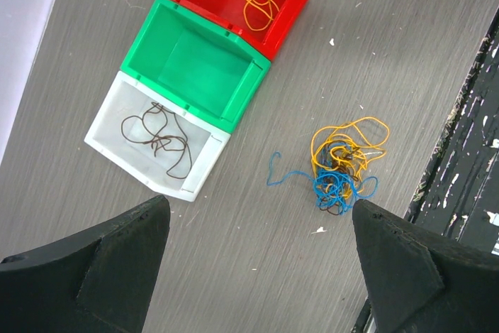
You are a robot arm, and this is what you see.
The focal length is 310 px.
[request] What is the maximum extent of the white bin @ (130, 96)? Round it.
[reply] 19 centimeters
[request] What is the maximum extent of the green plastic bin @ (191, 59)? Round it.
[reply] 18 centimeters
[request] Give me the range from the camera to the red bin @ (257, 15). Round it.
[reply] 47 centimeters
